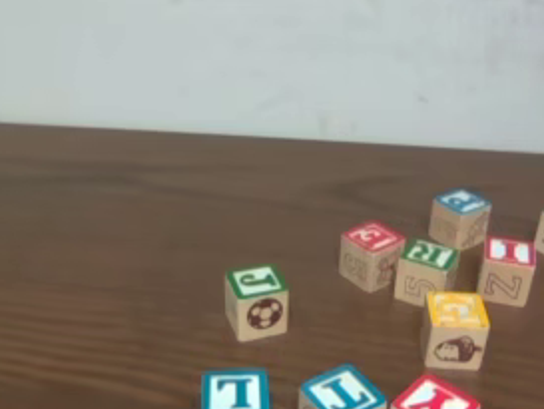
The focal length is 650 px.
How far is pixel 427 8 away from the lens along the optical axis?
0.56 metres

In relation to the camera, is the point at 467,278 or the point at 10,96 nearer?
the point at 467,278

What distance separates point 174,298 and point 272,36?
29.0 cm

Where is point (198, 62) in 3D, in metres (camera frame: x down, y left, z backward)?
(-0.131, 0.069, -0.616)

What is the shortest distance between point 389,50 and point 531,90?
0.424ft

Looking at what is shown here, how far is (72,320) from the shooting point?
38.4 cm

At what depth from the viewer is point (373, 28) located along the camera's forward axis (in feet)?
1.90

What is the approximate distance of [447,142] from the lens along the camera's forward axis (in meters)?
0.61

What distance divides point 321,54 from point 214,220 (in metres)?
0.20

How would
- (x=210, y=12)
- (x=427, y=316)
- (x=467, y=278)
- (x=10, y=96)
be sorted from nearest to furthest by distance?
(x=427, y=316), (x=467, y=278), (x=210, y=12), (x=10, y=96)

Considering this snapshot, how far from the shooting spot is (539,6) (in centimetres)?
55.2

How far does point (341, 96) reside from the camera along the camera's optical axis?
2.004 ft

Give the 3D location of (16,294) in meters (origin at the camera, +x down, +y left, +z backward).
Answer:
(0.057, 0.163, -0.407)

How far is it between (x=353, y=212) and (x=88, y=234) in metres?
0.20

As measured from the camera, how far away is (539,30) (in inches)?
22.02

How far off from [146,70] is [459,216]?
0.34 metres

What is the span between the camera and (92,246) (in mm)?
458

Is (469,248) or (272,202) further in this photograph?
(272,202)

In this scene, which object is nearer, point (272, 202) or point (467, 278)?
point (467, 278)

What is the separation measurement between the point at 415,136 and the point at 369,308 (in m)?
0.27

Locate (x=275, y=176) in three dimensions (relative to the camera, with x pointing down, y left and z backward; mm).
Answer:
(-23, -3, -556)

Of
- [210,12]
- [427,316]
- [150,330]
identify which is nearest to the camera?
[427,316]

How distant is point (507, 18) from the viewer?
55.9 centimetres
